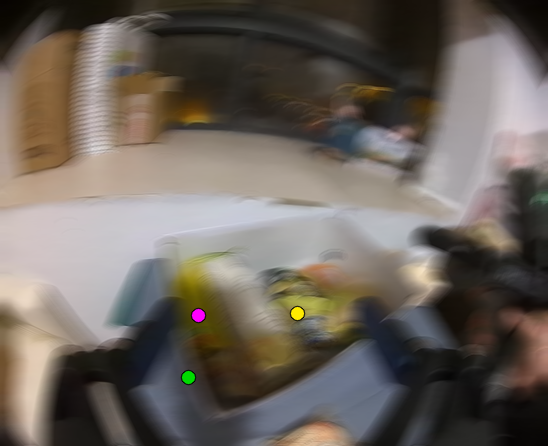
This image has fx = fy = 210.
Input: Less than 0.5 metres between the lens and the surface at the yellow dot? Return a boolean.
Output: True
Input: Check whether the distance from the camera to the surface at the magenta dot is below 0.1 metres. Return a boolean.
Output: False
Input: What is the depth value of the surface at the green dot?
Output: 0.206 metres.
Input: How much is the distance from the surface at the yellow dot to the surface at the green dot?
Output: 0.162 metres.
